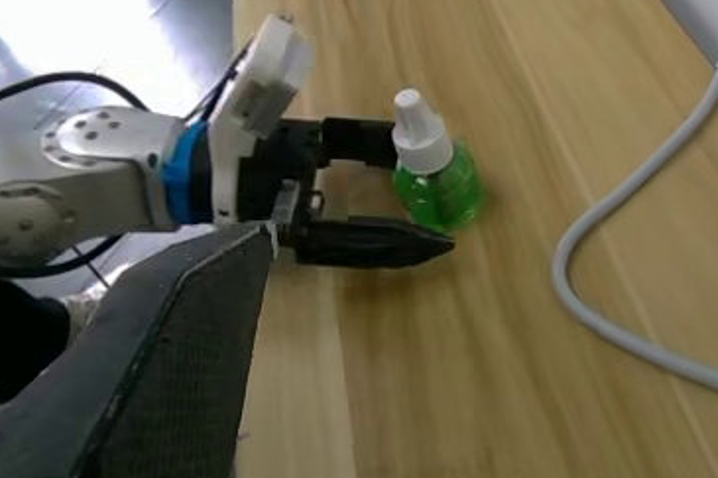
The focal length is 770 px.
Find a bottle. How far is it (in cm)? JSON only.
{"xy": [437, 176], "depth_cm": 39.8}
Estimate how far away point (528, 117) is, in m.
0.453
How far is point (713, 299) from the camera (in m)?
0.345
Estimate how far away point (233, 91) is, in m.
0.346
